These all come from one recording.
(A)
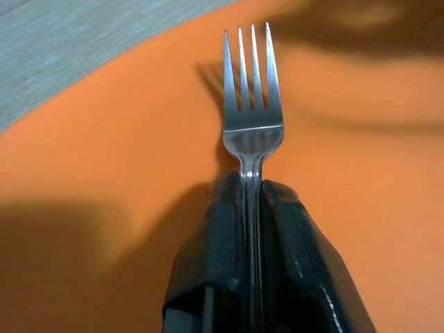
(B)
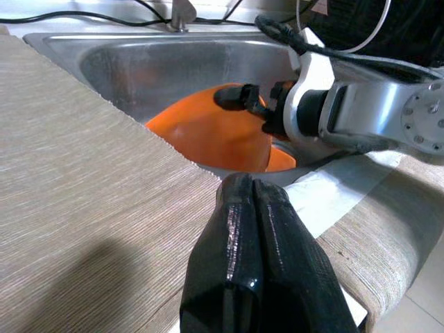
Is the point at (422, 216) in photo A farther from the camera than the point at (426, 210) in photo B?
No.
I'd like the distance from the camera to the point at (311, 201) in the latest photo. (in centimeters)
21.0 cm.
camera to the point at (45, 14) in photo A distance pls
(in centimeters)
22.8 cm.
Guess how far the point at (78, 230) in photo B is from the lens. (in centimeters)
14.6 cm.
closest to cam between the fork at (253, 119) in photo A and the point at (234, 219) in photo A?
The point at (234, 219) in photo A.
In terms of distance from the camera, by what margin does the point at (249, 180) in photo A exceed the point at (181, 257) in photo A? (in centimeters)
3.7 cm.
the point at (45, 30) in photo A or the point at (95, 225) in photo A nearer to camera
The point at (95, 225) in photo A.
